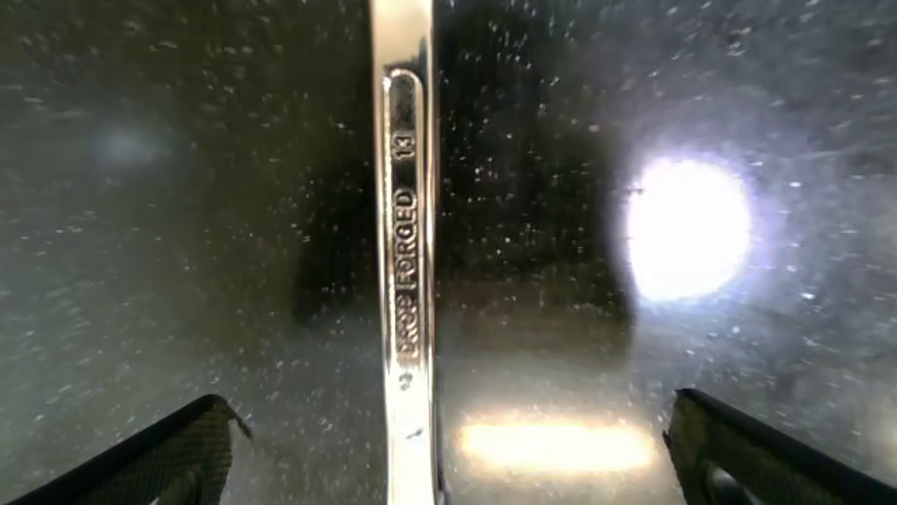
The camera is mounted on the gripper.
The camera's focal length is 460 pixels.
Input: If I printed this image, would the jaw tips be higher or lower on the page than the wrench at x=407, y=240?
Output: lower
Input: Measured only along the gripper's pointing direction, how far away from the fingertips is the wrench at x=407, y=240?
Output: 27 mm
